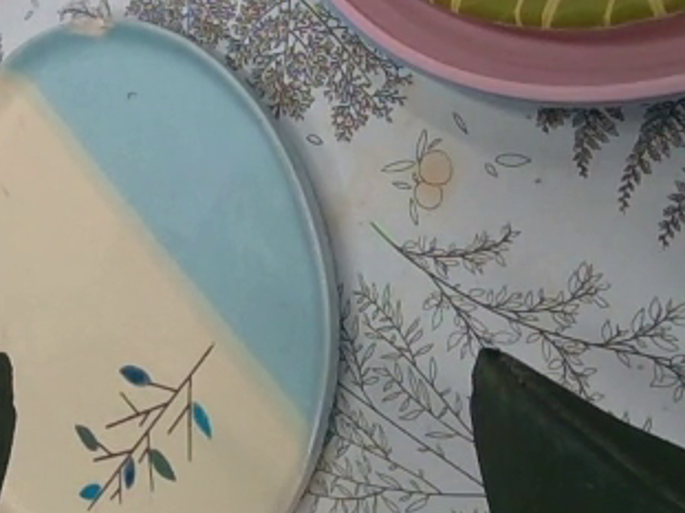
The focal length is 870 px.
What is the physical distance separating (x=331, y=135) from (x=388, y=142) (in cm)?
1.9

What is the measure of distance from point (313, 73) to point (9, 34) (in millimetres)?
151

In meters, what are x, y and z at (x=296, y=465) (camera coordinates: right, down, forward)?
(-0.014, 0.063, 0.261)

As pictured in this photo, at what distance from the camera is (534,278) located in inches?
9.00

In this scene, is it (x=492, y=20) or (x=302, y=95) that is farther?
(x=302, y=95)

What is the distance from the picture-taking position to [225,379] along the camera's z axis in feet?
0.899

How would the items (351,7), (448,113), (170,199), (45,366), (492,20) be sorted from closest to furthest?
(492,20)
(351,7)
(448,113)
(170,199)
(45,366)

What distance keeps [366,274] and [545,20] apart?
0.309ft

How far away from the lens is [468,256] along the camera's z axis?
0.780ft

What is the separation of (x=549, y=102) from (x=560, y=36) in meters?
0.015

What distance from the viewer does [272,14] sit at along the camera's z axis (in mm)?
269

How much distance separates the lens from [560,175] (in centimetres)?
22.4

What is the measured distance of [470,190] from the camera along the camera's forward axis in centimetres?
23.7

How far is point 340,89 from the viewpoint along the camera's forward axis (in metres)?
0.257

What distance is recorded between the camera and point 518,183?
0.753 ft

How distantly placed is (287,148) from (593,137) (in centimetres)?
8.7

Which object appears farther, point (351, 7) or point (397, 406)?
point (397, 406)

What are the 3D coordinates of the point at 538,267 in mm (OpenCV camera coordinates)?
(50, 3, 228)

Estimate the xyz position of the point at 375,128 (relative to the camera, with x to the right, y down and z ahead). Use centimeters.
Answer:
(0.9, -3.7, 25.1)

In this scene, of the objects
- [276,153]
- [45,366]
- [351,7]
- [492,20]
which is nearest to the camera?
[492,20]

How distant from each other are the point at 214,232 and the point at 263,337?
1.49 inches

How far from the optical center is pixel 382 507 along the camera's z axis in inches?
10.04

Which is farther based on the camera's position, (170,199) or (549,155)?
(170,199)
